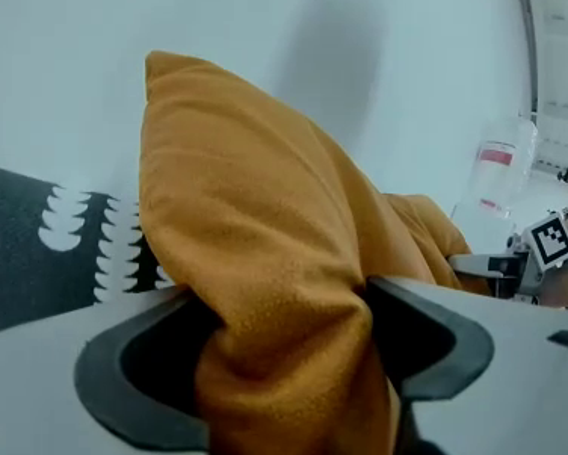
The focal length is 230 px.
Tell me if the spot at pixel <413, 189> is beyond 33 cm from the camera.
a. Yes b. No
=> a
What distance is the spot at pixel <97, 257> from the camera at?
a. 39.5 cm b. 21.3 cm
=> b
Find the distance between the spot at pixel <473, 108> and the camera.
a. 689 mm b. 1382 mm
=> a
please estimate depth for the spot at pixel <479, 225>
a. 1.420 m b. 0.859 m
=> b
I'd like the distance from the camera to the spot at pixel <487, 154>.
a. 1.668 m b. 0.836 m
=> b
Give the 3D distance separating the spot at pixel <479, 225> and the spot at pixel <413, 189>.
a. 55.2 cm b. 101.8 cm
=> a
